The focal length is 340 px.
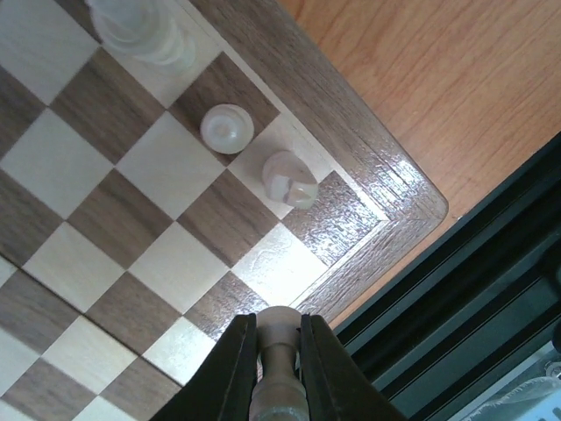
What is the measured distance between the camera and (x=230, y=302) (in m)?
0.149

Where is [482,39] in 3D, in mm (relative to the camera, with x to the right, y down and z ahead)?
(93, -78, 153)

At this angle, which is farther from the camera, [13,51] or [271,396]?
[13,51]

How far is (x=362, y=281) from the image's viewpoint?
15.1 centimetres

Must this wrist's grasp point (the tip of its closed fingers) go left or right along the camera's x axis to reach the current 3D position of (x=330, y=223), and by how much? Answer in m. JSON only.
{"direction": "right", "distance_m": 0.022}

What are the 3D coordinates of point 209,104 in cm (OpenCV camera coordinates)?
(-2.5, -4.0, 12.8)

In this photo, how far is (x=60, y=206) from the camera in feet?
0.435

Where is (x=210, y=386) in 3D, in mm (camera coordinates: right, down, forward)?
(-11, 29, 58)

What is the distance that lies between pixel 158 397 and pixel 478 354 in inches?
6.96

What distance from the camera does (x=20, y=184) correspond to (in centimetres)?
12.9

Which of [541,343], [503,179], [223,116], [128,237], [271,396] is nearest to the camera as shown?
[271,396]

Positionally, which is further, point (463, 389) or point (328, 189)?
point (463, 389)

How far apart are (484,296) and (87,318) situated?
0.200 meters

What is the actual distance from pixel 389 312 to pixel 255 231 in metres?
0.115

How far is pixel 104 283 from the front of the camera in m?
0.142

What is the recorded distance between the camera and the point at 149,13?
75 millimetres

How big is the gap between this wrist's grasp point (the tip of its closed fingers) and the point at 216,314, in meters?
0.062

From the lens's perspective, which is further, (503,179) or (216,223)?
(503,179)

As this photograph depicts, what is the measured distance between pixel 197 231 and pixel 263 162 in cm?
3.9

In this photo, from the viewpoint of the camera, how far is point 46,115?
0.407 feet

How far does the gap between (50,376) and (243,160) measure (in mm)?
130

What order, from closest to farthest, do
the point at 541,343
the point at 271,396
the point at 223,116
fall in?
the point at 271,396 → the point at 223,116 → the point at 541,343

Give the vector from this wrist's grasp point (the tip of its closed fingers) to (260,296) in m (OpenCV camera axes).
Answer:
(-0.008, 0.002, 0.054)

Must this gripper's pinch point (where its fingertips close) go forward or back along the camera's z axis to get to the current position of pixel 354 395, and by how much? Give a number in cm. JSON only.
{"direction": "back", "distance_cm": 4.1}

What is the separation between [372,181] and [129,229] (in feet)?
0.330

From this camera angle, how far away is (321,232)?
144mm

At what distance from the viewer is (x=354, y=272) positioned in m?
0.150
